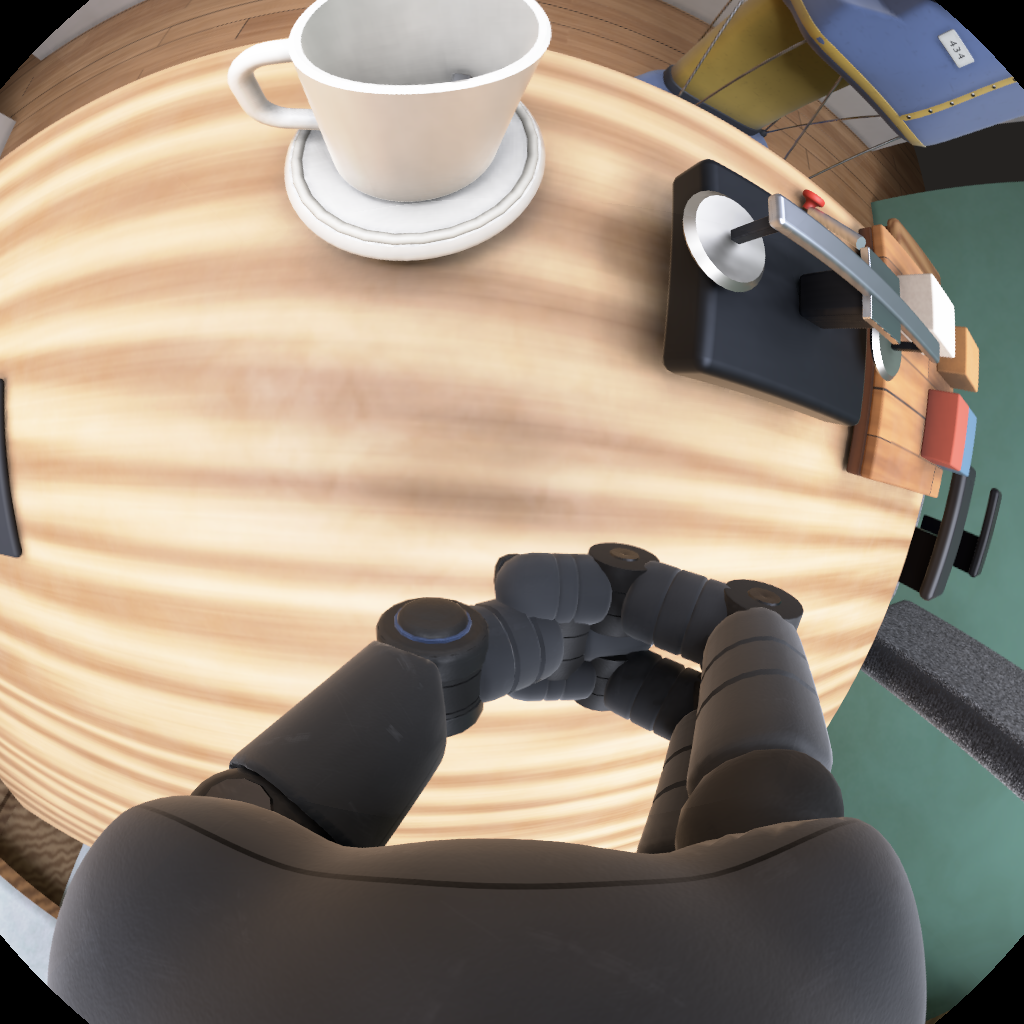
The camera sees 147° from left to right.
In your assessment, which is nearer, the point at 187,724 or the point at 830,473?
the point at 187,724

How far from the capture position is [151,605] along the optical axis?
197 mm

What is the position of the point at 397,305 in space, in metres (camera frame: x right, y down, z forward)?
(-0.061, -0.110, 0.188)

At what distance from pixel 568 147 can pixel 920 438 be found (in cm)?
45.4

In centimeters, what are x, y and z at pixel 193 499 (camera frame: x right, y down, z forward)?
(-19.3, -0.8, 18.9)

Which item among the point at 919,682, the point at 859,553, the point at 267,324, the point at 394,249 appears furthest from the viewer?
the point at 919,682

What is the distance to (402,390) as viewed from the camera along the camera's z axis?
20.2 cm

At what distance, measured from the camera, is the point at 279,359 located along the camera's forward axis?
181mm

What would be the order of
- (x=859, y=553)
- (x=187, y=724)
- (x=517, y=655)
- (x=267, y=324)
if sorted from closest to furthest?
(x=517, y=655) < (x=267, y=324) < (x=187, y=724) < (x=859, y=553)

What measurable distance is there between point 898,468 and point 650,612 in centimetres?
40.4

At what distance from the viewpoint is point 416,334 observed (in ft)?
0.640

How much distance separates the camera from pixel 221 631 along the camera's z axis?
0.215m

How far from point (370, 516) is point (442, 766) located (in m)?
0.226

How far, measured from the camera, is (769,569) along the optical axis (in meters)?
0.306

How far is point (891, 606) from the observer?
0.655 metres

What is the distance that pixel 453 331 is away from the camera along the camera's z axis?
0.652 ft

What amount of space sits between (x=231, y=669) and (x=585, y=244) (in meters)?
0.368

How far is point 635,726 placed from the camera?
325 mm

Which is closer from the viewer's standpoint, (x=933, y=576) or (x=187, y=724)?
(x=187, y=724)

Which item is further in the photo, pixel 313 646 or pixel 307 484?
pixel 313 646

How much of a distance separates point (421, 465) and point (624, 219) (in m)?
0.198

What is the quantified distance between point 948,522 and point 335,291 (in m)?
0.789

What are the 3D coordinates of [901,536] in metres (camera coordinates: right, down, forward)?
(0.553, 0.035, 0.375)
